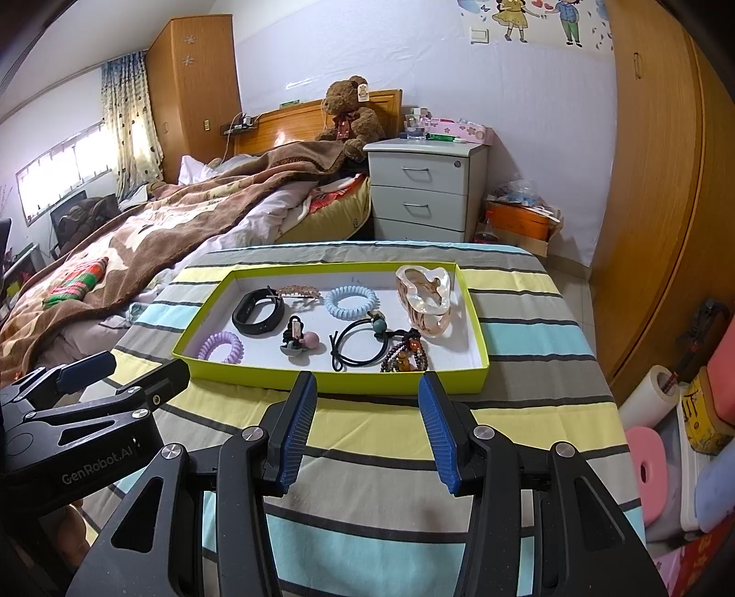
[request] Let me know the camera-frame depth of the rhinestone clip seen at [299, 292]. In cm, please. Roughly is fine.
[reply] 32 centimeters.
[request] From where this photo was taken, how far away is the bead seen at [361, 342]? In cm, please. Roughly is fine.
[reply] 26 centimeters.
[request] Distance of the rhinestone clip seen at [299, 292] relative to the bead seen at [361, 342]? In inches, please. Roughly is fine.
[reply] 4 inches.
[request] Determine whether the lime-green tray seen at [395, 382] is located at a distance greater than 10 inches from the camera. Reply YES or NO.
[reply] NO.
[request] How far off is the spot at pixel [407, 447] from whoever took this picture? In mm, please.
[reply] 181 millimeters.
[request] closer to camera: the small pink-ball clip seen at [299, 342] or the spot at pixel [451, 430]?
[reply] The spot at pixel [451, 430].
